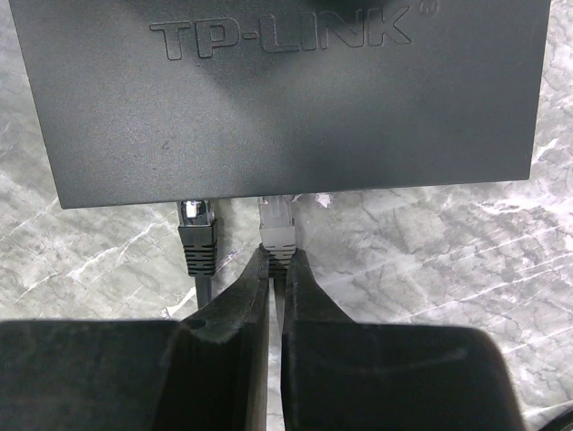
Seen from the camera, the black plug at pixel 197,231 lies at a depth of 5.5 in.
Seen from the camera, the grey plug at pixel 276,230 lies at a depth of 5.3 in.
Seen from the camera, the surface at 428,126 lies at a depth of 4.4 in.
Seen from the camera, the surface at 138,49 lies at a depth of 4.2 in.
